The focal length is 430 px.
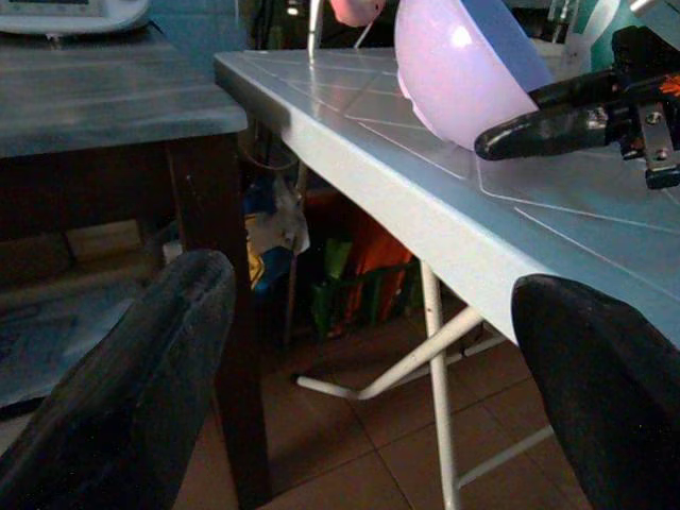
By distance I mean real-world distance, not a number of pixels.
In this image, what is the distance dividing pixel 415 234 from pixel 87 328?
739 mm

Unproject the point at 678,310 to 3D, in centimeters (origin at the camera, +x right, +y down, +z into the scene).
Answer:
(12.5, 2.0, 15.7)

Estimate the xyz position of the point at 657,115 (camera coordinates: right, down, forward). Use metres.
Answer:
(0.138, -0.063, 0.185)

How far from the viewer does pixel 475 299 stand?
8.76 inches

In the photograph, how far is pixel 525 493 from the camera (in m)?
0.83

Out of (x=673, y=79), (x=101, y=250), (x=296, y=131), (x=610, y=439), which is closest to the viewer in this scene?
(x=610, y=439)

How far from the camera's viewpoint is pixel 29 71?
0.45m

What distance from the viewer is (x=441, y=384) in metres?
0.67

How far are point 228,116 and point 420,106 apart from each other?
0.18 metres

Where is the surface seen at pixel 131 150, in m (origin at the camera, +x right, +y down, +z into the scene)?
(-0.175, -0.088, 0.347)

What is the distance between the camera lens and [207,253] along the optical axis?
3.55 inches

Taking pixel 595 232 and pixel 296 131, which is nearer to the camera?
pixel 595 232

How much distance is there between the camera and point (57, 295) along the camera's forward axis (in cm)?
83.4

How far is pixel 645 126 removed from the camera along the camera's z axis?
0.19 meters

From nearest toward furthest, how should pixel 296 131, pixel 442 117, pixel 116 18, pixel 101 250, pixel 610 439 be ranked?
pixel 610 439 → pixel 442 117 → pixel 296 131 → pixel 116 18 → pixel 101 250

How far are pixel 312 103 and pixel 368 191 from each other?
15.3 centimetres

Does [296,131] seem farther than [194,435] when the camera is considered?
Yes

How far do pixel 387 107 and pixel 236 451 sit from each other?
530 mm

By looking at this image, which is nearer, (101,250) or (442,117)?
(442,117)

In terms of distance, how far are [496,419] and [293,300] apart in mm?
552

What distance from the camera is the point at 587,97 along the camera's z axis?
22.4cm

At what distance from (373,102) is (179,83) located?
199 millimetres

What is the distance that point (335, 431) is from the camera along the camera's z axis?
927 mm
